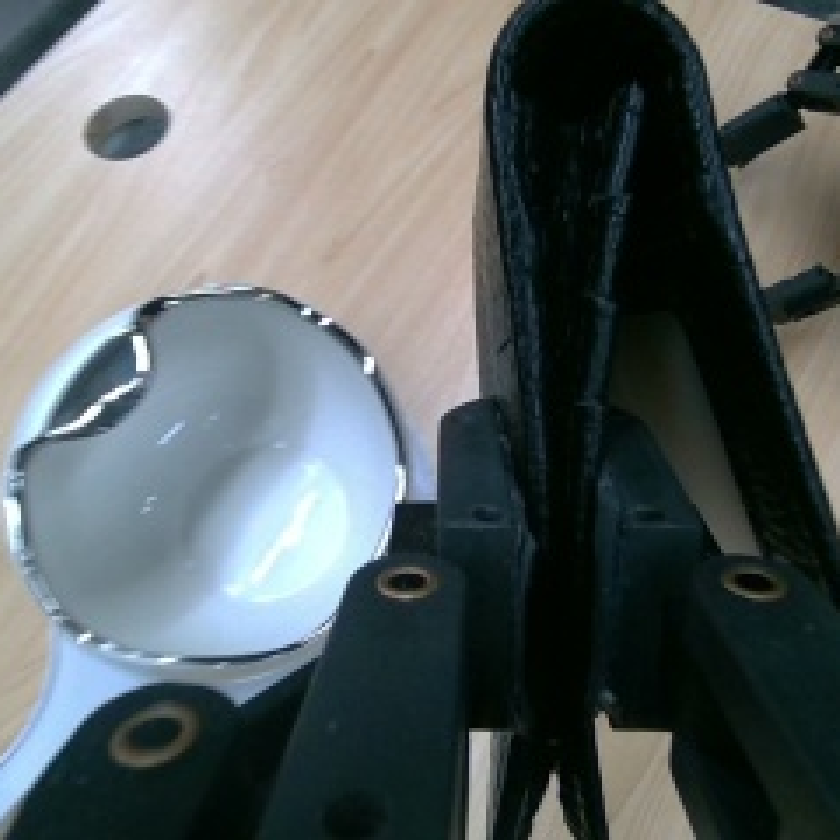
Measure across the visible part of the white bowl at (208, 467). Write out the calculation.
True size ≈ 12.4 cm
Edges: (5, 476), (404, 476)
Size in the image = 404 − 5 = 399 px
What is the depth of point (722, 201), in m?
0.096
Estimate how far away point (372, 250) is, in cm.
38.9
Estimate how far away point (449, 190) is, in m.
0.403
